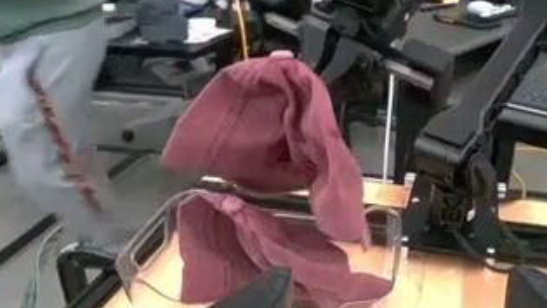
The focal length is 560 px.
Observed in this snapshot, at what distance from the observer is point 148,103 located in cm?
451.6

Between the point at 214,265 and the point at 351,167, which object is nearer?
the point at 351,167

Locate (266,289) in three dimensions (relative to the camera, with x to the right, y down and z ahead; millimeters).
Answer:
(-1, 22, 93)

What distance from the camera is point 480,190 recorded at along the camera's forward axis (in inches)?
26.30

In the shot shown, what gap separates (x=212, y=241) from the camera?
19.75 inches

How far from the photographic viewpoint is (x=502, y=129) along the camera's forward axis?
3.441 ft

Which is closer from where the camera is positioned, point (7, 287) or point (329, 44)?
point (329, 44)

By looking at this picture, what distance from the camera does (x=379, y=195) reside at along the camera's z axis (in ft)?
2.840

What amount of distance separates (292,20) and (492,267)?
402 mm

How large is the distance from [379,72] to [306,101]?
0.099 metres

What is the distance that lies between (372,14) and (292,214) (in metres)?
0.182

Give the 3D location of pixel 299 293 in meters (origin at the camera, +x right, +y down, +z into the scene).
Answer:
(0.023, 0.117, 0.468)

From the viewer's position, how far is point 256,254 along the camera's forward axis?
0.493 metres

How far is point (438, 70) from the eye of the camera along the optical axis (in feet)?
1.445

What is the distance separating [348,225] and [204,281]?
162mm

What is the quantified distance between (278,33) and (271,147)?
13.1 cm

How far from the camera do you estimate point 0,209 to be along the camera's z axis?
3024mm

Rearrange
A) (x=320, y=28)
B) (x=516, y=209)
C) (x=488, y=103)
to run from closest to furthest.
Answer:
(x=320, y=28), (x=488, y=103), (x=516, y=209)

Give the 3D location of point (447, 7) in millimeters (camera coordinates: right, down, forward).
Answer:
(477, -399, 1517)

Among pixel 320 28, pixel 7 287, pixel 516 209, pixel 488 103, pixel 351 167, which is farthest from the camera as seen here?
pixel 7 287

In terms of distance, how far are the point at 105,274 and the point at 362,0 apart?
43.9 cm

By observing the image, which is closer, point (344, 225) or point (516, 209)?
point (344, 225)

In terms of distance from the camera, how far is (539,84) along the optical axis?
3.857 feet
